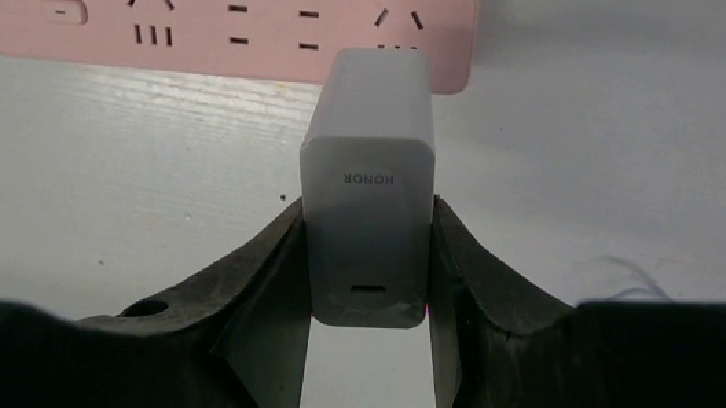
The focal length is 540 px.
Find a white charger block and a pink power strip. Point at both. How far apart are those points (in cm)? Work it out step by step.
White charger block: at (369, 147), depth ~ 11.6 cm
Pink power strip: at (69, 6), depth ~ 21.0 cm
Difference in the image plane ~ 13.3 cm
Depth difference = 21.0 - 11.6 = 9.4 cm
Straight-line distance = sqrt(difference in the image plane**2 + depth difference**2) = sqrt(13.3**2 + 9.4**2) = 16.3 cm
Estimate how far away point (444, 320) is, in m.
0.098
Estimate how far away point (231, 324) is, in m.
0.072
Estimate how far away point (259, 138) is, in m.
0.259
